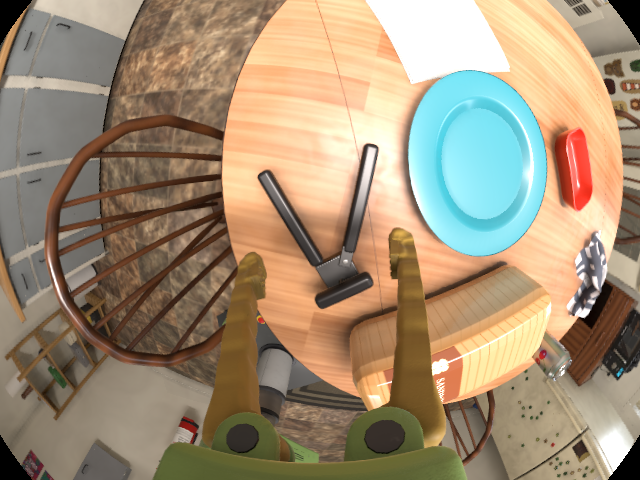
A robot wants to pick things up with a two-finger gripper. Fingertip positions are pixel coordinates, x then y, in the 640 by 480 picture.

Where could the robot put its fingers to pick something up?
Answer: [[308, 291], [377, 267]]

